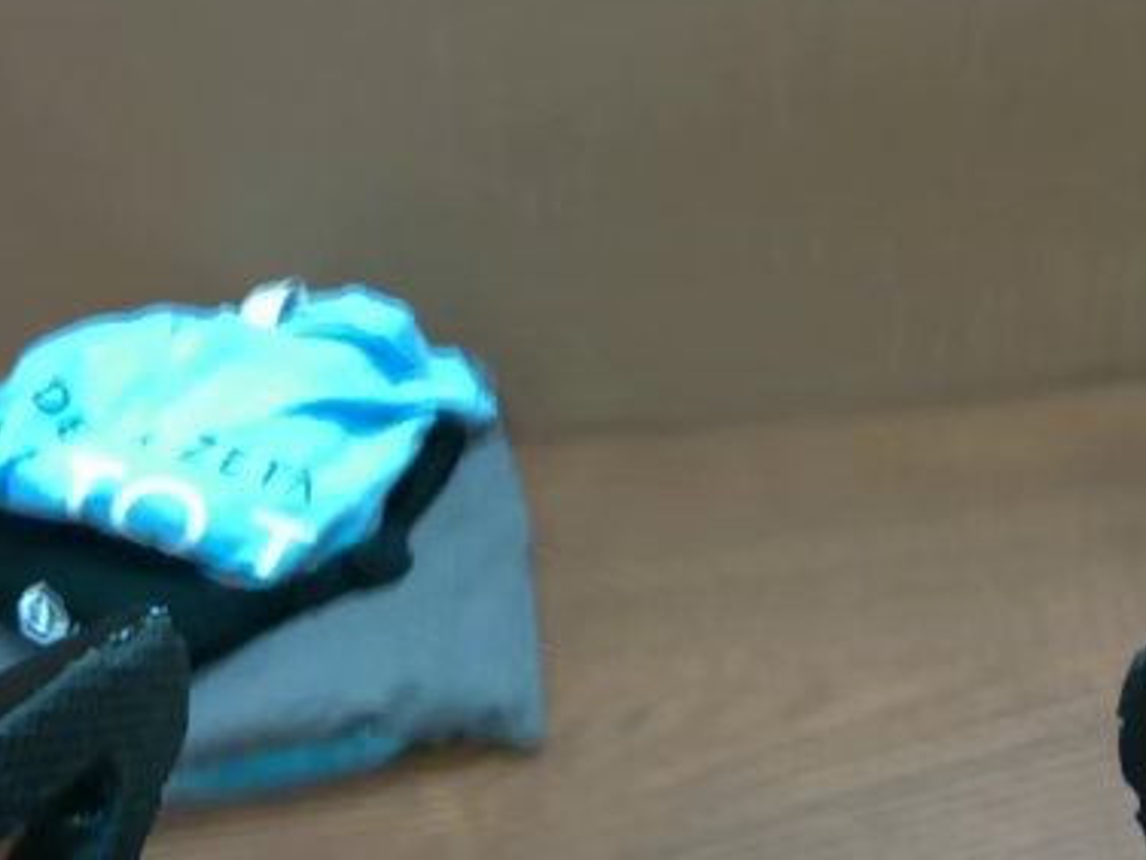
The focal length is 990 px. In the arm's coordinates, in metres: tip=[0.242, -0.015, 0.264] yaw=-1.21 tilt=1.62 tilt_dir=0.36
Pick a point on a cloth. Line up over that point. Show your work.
Cloth: pixel (208, 431)
Where the gripper would land: below the picture
Gap right in the picture ≈ -0.208 m
Gap up in the picture ≈ 0.306 m
Picture right, in the arm's axes = (cos(yaw), sin(yaw)) = (cos(-1.21), sin(-1.21)) = (0.353, -0.936)
Picture up, in the arm's axes = (-sin(yaw), cos(yaw)) = (0.936, 0.353)
Move = gap right × picture right + gap up × picture up = -0.208 × (0.353, -0.936) + 0.306 × (0.936, 0.353) = (0.213, 0.303) m
New position = tip + move = (0.242, -0.015) + (0.213, 0.303) = (0.455, 0.288) m
Length of the move = √(0.213² + 0.303²) = 0.370 m
Lined up before moving (within 0.02 m)? 0.370 ≥ 0.02, so no
